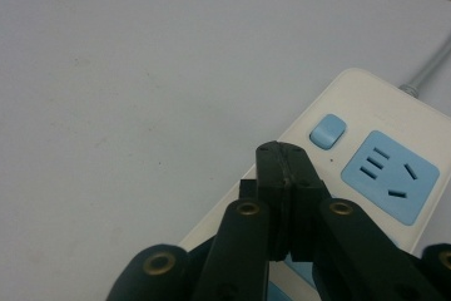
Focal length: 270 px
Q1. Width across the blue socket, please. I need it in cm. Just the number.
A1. 3.3

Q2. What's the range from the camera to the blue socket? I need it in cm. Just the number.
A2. 11.7

